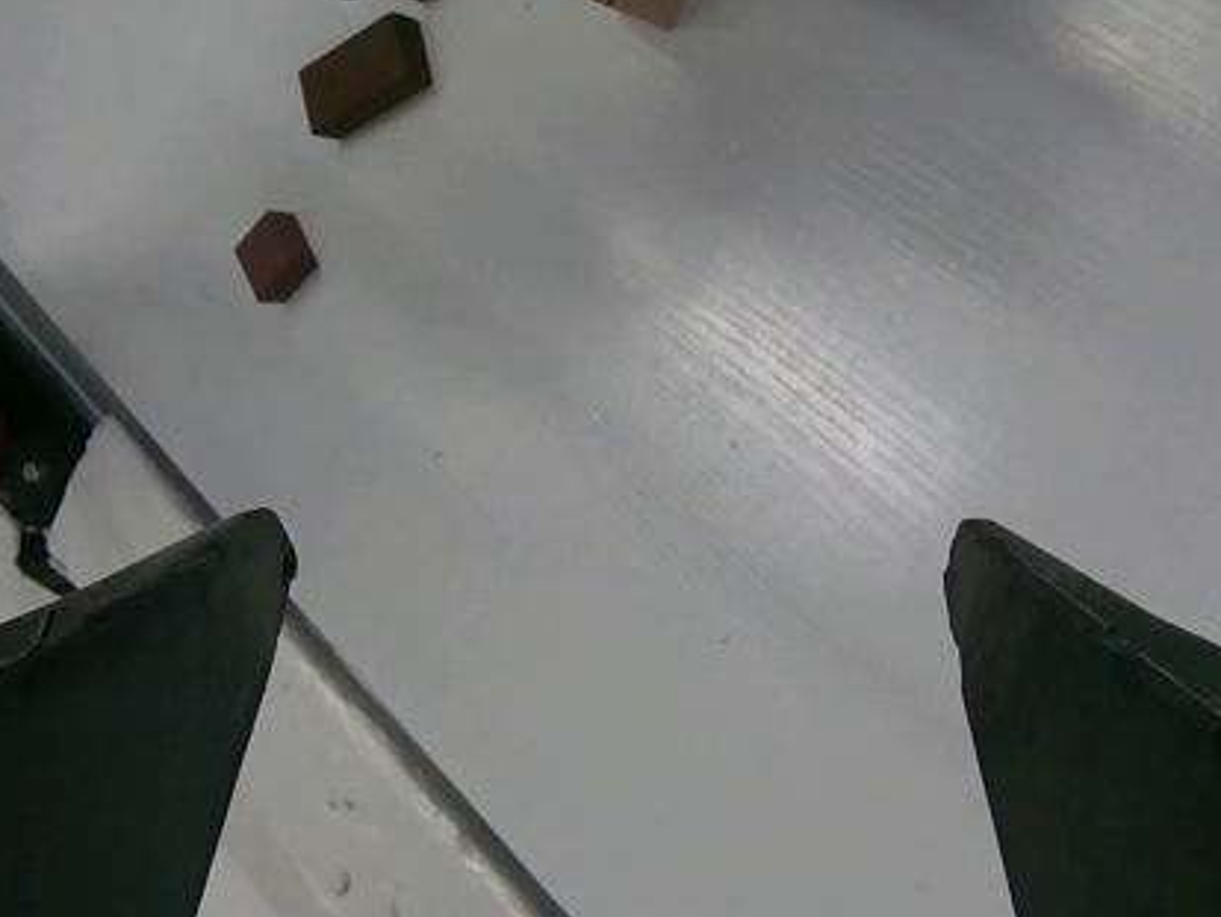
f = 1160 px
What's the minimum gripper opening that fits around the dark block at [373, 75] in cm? 3.2
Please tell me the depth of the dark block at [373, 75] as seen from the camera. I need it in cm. 46.4
